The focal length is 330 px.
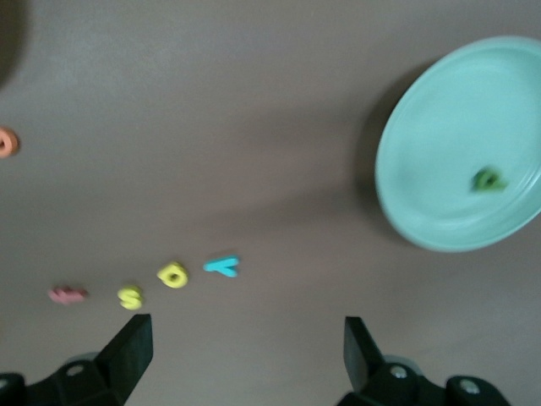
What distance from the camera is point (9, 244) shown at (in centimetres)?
33.1

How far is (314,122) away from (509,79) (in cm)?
18.4

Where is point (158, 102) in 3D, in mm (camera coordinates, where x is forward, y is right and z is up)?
(294, -103, 92)

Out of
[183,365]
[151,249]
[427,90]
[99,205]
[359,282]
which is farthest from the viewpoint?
[183,365]

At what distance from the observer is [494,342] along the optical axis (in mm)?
429

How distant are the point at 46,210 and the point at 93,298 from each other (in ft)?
0.36

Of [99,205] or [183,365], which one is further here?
[183,365]

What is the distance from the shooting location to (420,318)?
15.99 inches

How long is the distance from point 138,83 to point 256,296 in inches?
9.90

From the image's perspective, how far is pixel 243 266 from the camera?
1.184 ft

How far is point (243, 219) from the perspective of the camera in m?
0.34

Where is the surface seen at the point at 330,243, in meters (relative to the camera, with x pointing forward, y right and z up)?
(0.358, 0.064, -0.042)

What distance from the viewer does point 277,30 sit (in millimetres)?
280

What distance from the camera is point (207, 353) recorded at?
40.1 cm

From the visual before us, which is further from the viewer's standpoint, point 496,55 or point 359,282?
point 359,282

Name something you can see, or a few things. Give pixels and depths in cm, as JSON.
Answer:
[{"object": "green plate", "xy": [439, 169], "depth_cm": 33.1}]

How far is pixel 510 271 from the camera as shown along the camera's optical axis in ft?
1.28

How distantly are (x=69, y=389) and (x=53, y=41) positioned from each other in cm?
28.6
